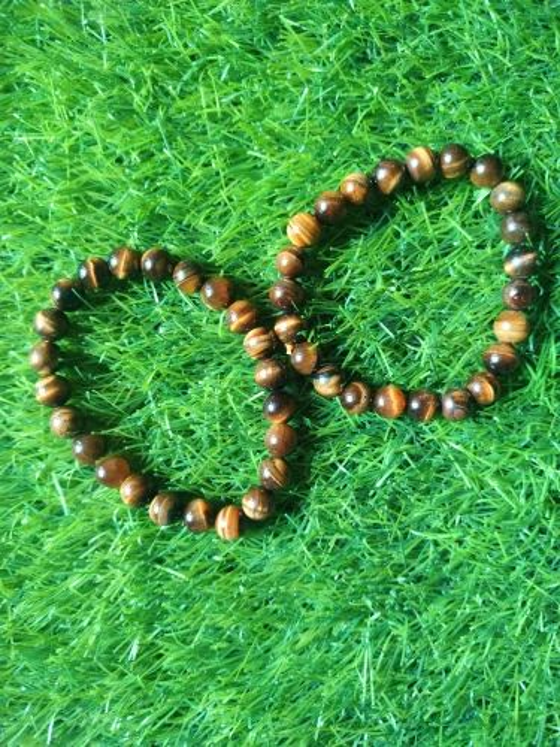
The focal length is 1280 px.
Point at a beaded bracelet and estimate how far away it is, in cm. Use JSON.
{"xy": [96, 441], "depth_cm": 31.1}
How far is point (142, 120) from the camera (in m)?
0.313
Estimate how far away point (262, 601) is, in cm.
30.8
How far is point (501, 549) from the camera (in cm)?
29.6
